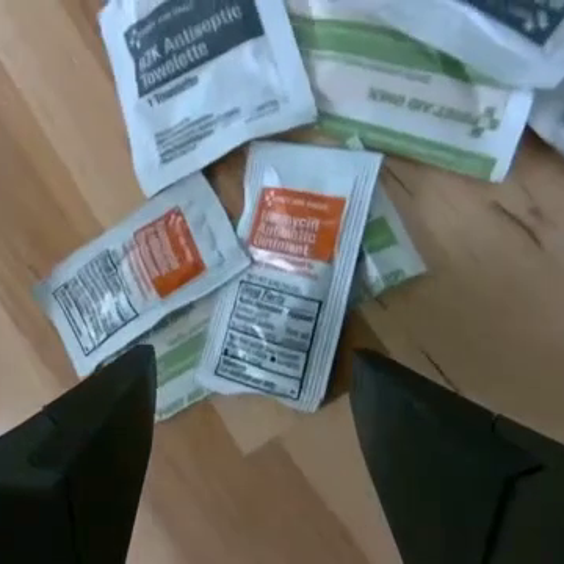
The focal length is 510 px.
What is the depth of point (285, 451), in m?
0.119
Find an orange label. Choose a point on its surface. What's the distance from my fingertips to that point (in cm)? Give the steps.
Where the fingertips would meet: pixel (264, 375), depth ≈ 11.0 cm
Orange label: pixel (300, 216), depth ≈ 11.7 cm
Forward = object depth - fingertip depth = 11.7 - 11.0 = 0.7 cm
Right of the fingertips ≈ 0.9 cm
Down from the fingertips ≈ -3.5 cm
Total distance = sqrt(forward^2 + right^2 + down^2) = sqrt(0.7^2 + 0.9^2 + (-3.5)^2) = 3.7 cm
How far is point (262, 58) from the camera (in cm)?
12.1
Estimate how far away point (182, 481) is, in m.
0.130
